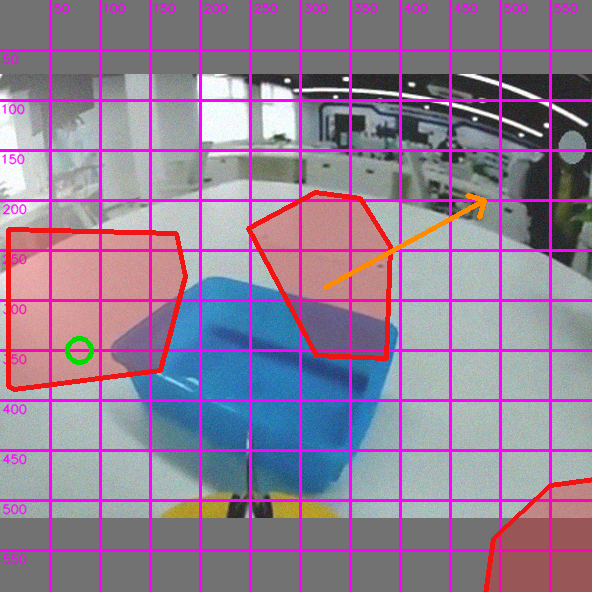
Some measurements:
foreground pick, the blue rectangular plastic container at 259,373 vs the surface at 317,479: the surface at 317,479
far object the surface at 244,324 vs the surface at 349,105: the surface at 349,105
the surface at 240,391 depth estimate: 9 inches
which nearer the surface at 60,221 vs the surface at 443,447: the surface at 443,447
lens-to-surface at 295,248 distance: 19 inches
